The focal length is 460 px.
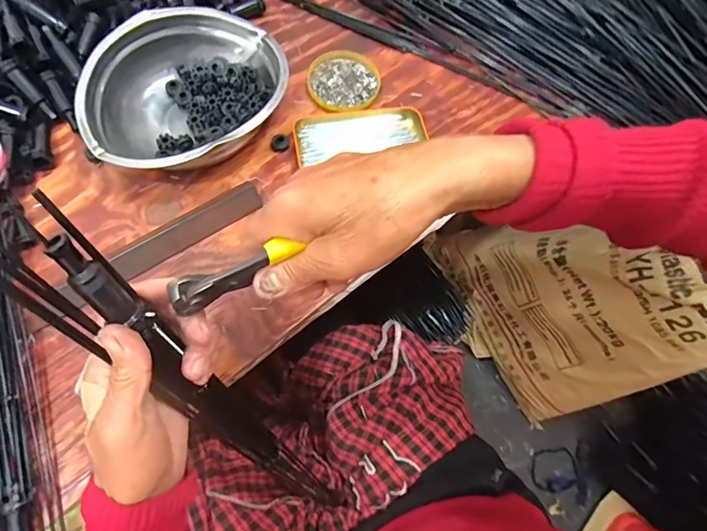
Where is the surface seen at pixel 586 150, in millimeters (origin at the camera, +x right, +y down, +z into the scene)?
(106, -53, 221)

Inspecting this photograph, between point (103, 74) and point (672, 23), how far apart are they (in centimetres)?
66.4

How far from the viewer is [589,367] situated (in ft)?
3.298

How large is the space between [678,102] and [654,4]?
4.99 inches

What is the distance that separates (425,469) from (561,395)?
689mm

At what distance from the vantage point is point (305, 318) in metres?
0.444

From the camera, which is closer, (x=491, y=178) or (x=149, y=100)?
(x=491, y=178)

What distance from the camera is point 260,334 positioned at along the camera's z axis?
42.4cm

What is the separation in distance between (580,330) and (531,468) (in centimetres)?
44.0

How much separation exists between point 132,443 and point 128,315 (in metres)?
0.068

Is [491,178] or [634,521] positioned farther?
[634,521]

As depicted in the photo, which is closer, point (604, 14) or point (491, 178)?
point (491, 178)

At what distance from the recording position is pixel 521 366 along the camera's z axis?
1.138m

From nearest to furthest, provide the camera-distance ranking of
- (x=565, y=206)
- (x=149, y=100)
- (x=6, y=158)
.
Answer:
1. (x=565, y=206)
2. (x=6, y=158)
3. (x=149, y=100)

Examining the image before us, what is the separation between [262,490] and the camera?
52.8 centimetres

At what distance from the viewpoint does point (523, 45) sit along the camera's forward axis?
590 mm

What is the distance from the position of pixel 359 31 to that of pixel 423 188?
0.460m

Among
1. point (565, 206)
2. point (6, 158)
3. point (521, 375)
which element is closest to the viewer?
point (565, 206)

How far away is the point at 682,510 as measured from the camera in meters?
1.132

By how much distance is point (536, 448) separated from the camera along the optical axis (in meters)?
1.208

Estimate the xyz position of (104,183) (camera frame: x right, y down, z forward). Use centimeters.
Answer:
(-26.5, -8.7, 46.2)

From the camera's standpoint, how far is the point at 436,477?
52.7cm

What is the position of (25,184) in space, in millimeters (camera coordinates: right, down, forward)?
(-341, -84, 444)
